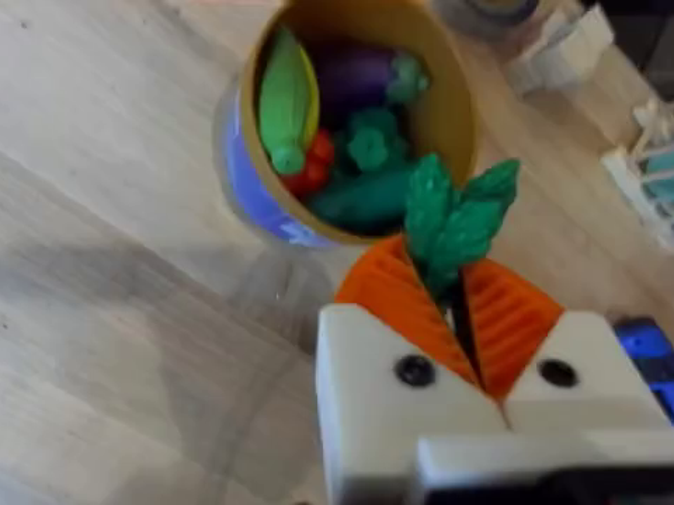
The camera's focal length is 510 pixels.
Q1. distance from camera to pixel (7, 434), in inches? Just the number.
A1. 10.5

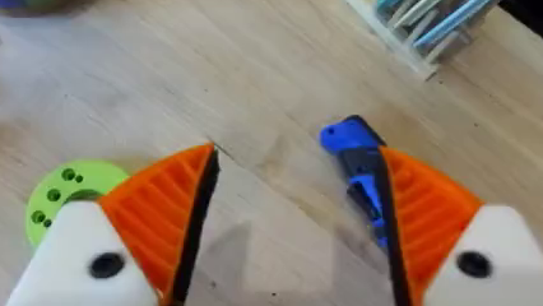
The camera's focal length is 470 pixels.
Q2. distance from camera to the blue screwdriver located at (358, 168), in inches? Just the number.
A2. 15.5

